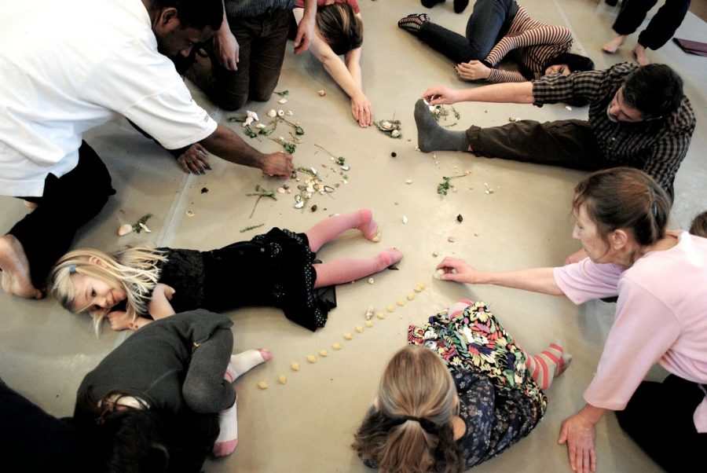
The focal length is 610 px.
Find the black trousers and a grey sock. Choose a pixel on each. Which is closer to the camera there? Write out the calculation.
Black trousers: at (63, 212), depth ~ 193.0 cm
Grey sock: at (436, 133), depth ~ 238.2 cm
Depths: 193.0 < 238.2
Closer: black trousers
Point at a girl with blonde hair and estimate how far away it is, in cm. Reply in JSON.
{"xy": [218, 275], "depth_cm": 187.7}
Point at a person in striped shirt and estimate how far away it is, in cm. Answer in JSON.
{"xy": [591, 143], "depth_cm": 237.0}
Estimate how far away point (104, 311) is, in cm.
179.9
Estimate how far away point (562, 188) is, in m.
2.419
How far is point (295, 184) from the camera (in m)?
2.256
